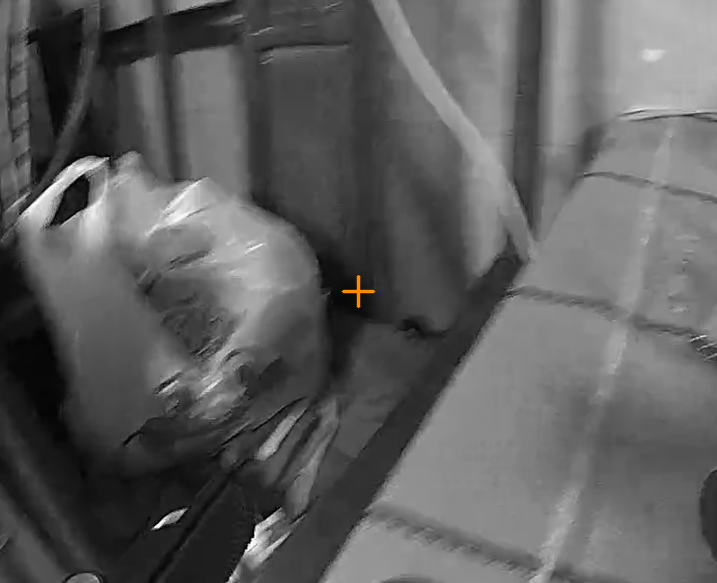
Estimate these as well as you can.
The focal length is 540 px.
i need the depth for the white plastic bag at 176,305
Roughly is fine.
22 inches from the camera.
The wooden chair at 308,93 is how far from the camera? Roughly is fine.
23 inches from the camera.
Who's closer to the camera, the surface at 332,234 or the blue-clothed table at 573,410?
The blue-clothed table at 573,410 is closer.
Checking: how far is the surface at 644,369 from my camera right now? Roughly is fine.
The depth is 10 inches.
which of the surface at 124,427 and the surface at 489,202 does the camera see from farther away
The surface at 489,202 is further.
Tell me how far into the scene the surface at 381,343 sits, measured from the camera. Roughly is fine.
26 inches or so.
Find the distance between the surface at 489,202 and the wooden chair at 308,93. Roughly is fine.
Just about 12 inches.
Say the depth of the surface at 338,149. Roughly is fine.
The depth is 23 inches.
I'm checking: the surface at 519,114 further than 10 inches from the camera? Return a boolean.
true
